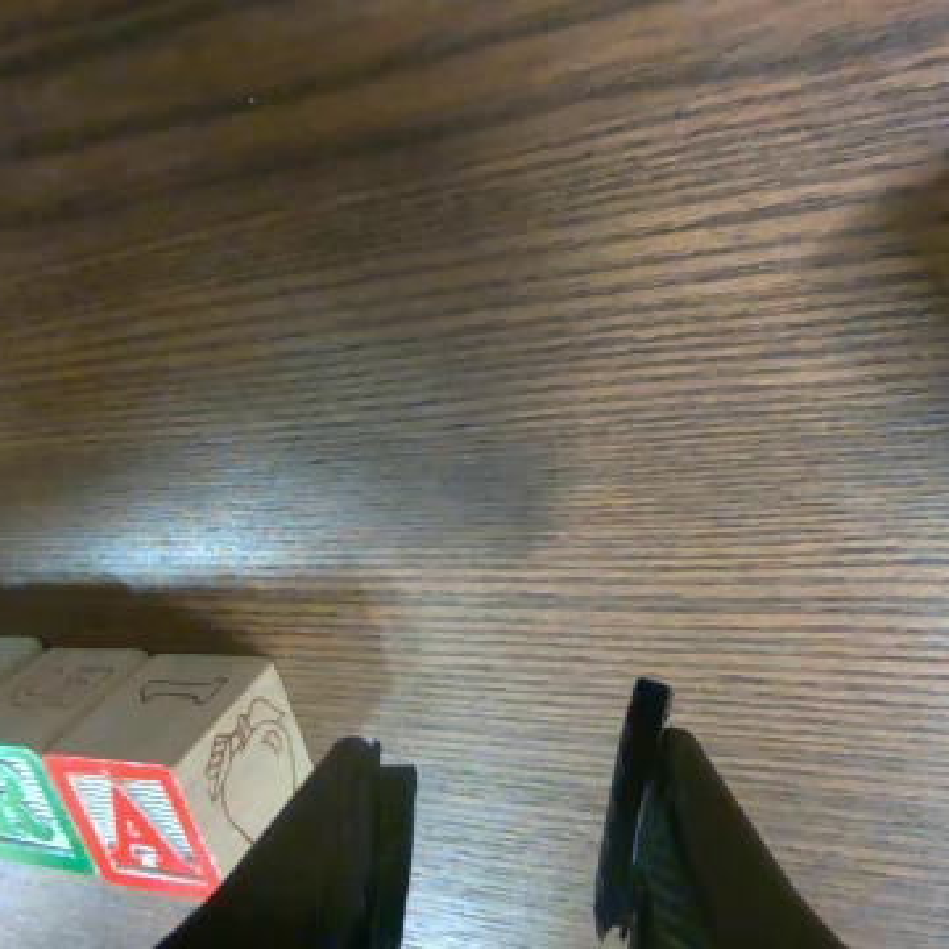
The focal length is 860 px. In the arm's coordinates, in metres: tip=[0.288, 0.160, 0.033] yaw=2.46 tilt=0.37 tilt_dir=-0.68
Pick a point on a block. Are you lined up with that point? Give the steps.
Block: at (180, 765)
Where the gripper would land: (557, 593)
Offset right in the picture ≈ -0.054 m
Offset up in the picture ≈ -0.029 m
Picture right, in the arm's axes = (cos(yaw), sin(yaw)) = (cos(2.46), sin(2.46)) = (-0.777, 0.630)
Picture up, in the arm's axes = (-sin(yaw), cos(yaw)) = (-0.630, -0.777)
Move = offset right × picture right + offset up × picture up = -0.054 × (-0.777, 0.630) + (-0.029) × (-0.630, -0.777) = (0.060, -0.011) m
Goal = tip + move = (0.288, 0.160) + (0.060, -0.011) = (0.348, 0.149) m
Distance to move = √(0.060² + (-0.011)²) = 0.061 m
Lined up (within 0.02 m)? 0.061 ≥ 0.02, so no
